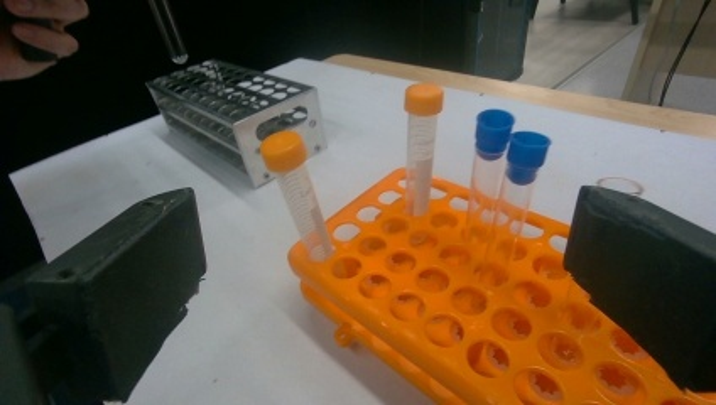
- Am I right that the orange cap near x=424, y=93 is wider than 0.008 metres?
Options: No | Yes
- Yes
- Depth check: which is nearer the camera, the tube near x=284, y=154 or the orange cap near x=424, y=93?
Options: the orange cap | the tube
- the tube
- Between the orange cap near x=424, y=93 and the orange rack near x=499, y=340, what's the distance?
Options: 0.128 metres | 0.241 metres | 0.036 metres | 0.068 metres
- 0.128 metres
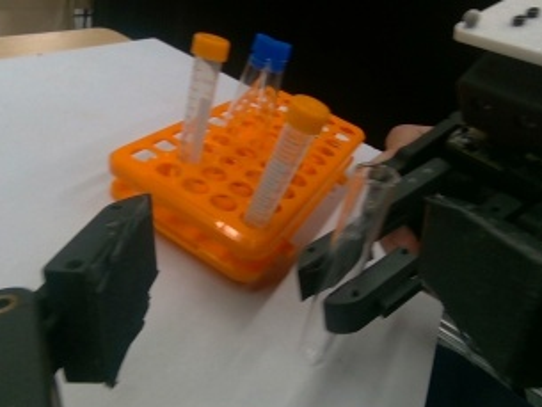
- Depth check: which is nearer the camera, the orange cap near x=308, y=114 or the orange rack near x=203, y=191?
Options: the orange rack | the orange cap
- the orange cap
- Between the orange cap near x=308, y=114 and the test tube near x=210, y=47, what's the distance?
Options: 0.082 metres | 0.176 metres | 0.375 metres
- 0.082 metres
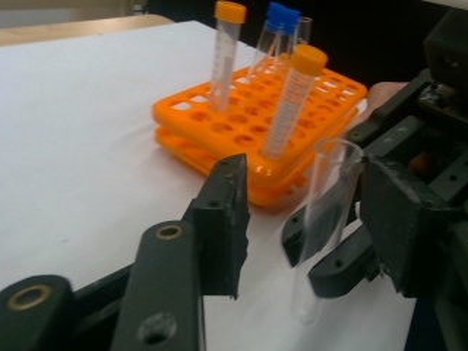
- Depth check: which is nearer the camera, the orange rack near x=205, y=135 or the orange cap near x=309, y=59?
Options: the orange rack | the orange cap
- the orange cap
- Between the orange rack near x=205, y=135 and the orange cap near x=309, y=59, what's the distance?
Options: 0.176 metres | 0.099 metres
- 0.099 metres
